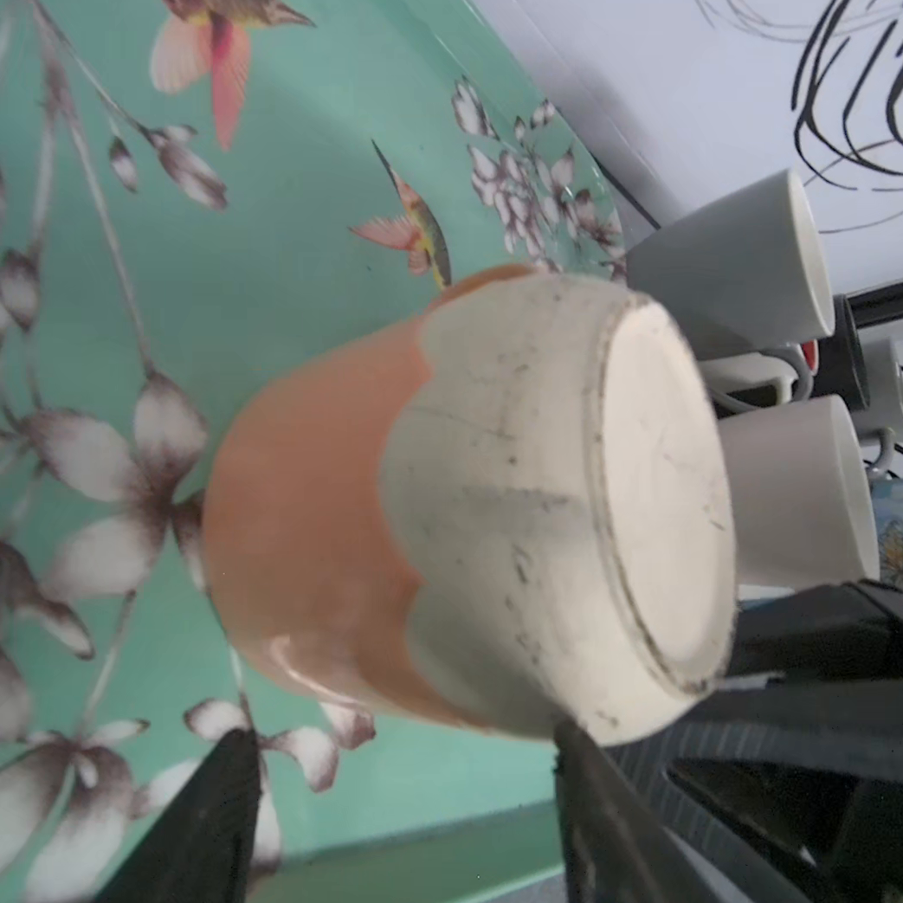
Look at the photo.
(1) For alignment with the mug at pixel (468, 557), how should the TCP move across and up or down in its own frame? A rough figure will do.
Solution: 1 cm right, 3 cm up
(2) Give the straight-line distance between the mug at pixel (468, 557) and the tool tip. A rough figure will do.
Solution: 3 cm
